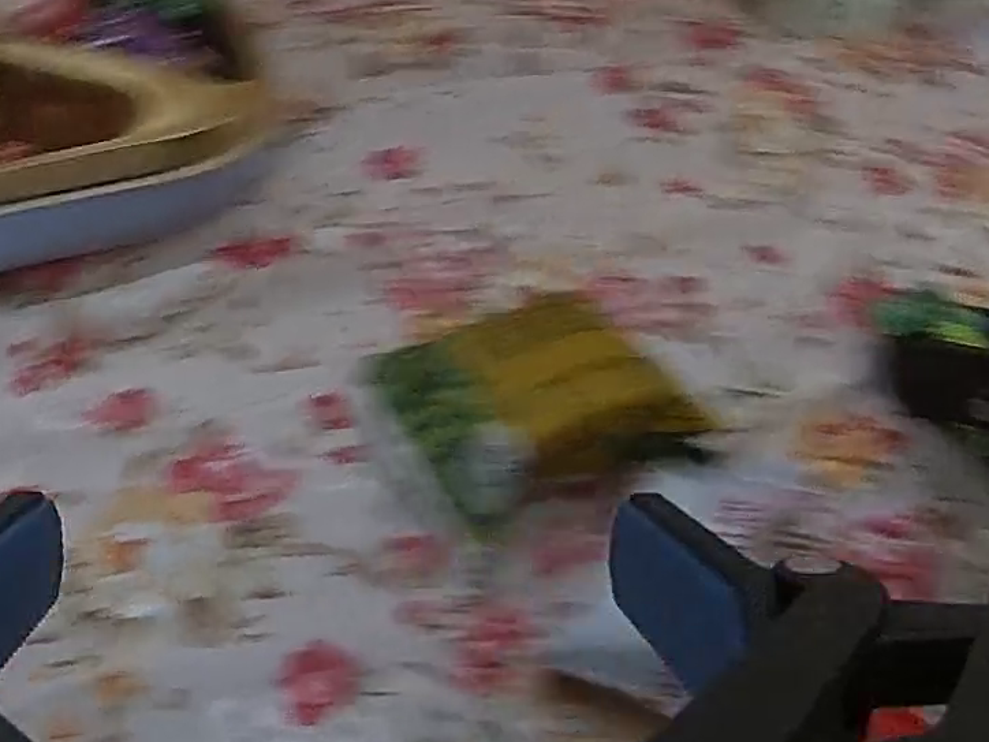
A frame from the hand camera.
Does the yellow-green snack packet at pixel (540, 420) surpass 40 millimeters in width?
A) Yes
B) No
A
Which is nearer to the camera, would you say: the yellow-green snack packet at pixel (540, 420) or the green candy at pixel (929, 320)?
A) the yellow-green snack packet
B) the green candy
A
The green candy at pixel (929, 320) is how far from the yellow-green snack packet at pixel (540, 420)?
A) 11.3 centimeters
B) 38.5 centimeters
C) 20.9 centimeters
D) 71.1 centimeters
A
